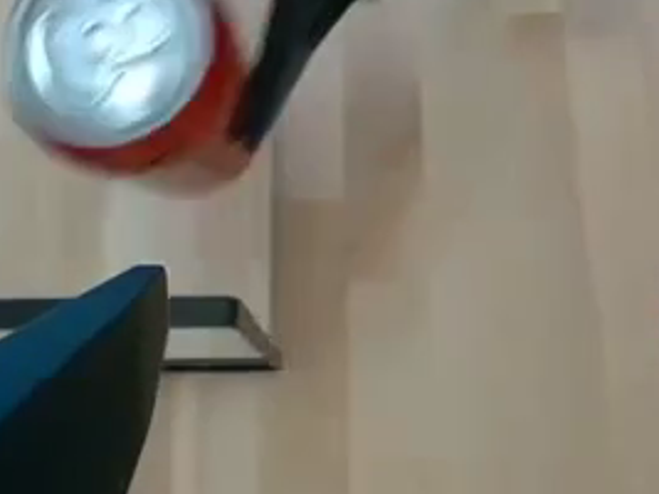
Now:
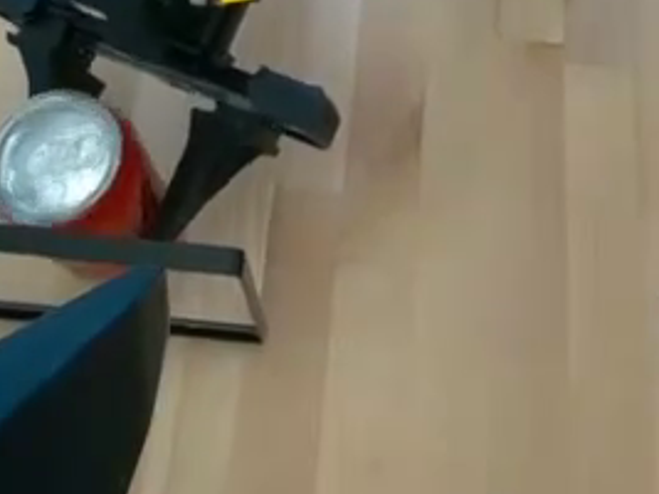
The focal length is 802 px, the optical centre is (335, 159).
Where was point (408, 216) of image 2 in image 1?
[416, 218]
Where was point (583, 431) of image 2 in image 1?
[626, 427]
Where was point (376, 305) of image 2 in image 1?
[392, 317]
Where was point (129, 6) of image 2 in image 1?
moved
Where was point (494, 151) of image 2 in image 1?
[500, 138]
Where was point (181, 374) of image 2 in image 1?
[194, 414]
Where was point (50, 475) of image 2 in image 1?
on the gripper
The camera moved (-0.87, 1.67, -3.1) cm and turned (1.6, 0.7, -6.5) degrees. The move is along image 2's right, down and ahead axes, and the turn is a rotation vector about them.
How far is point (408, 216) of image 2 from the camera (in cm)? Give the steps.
In image 1: (416, 218)
Lens distortion: small
Corrected for the turn = (416, 218) rotated by (-1.6, -0.7, 6.5) degrees = (398, 249)
Disparity in y = 249 − 216 = 33 px
Pixels from centre = 249 − 159 = 90 px
Depth = (focal length × move down − pixels from centre × move ahead) / disparity = (802 × 1.67 − 90 × (-3.1)) / 33 = (1339.34 − (-279)) / 33 = 1618.34 / 33 = 49.0 cm
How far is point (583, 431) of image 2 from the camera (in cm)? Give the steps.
In image 1: (626, 427)
Lens distortion: small
Corrected for the turn = (626, 427) rotated by (-1.6, -0.7, 6.5) degrees = (584, 482)
Disparity in y = 482 − 431 = 51 px
Pixels from centre = 482 − 159 = 323 px
Depth = (focal length × move down − pixels from centre × move ahead) / disparity = (802 × 1.67 − 323 × (-3.1)) / 51 = (1339.34 − (-1001.3)) / 51 = 2340.64 / 51 = 45.9 cm
